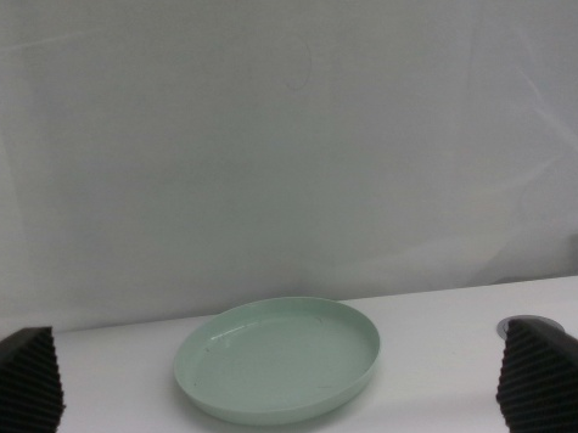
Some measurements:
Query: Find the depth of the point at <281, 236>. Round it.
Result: 0.61 meters
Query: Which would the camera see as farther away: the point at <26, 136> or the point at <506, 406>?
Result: the point at <26, 136>
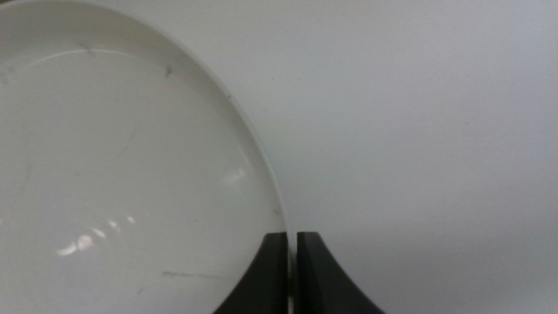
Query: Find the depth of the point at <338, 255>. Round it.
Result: 0.16 meters
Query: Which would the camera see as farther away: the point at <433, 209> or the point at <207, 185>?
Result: the point at <433, 209>
